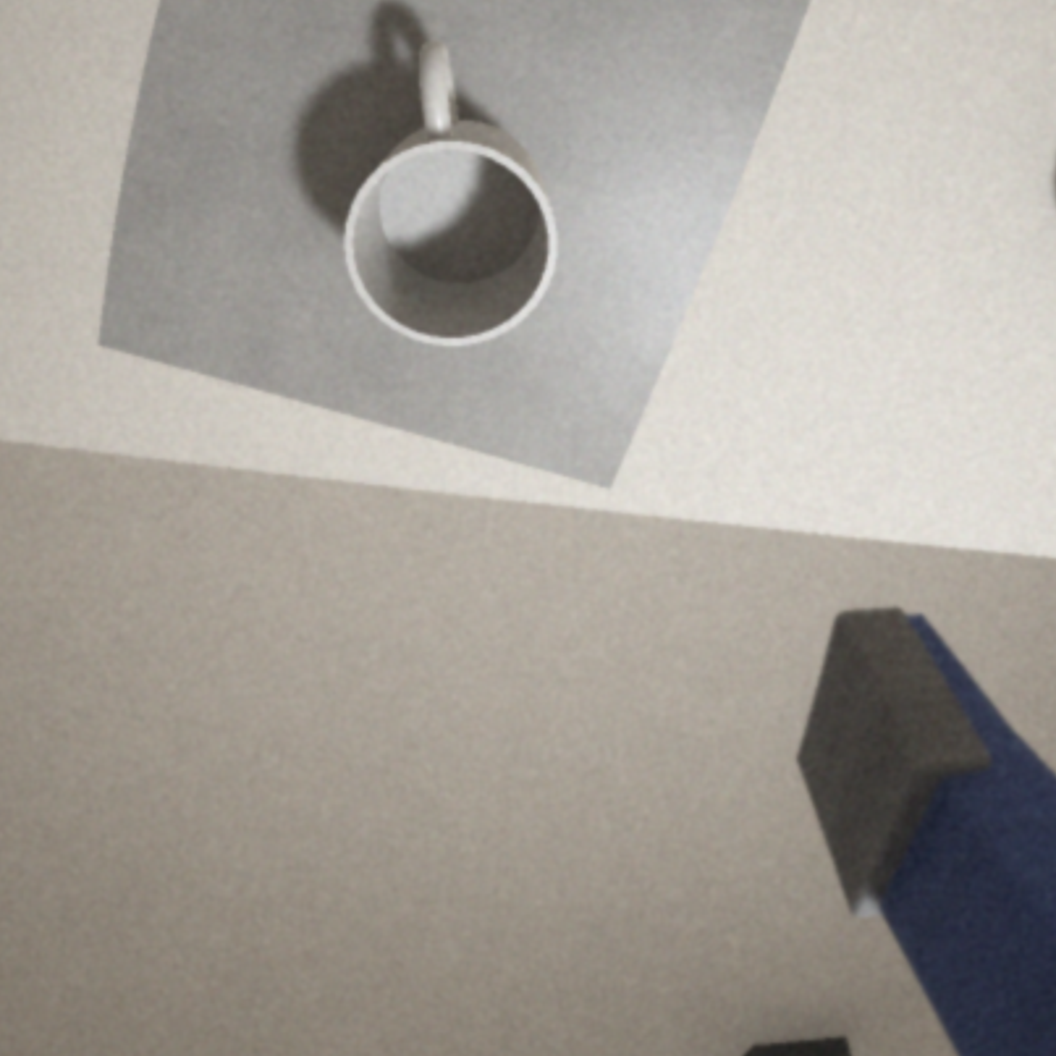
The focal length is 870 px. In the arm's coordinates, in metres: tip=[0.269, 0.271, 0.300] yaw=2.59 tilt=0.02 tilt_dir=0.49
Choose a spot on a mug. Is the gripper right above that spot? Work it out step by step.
Mug: pixel (452, 224)
Going straight down, the gripper lands at: (458, 182)
Offset right in the picture ≈ -0.003 m
Offset up in the picture ≈ -0.018 m
Picture right, in the arm's axes = (cos(yaw), sin(yaw)) = (cos(2.59), sin(2.59)) = (-0.852, 0.524)
Picture up, in the arm's axes = (-sin(yaw), cos(yaw)) = (-0.524, -0.852)
Move = offset right · picture right + offset up · picture up = -0.003 · (-0.852, 0.524) + (-0.018) · (-0.524, -0.852) = (0.012, 0.014) m
Target = tip + move = (0.269, 0.271) + (0.012, 0.014) = (0.281, 0.285) m
Length of the move = √(0.012² + 0.014²) = 0.018 m
Lined up (within 0.02 m)? 0.018 < 0.02, so yes
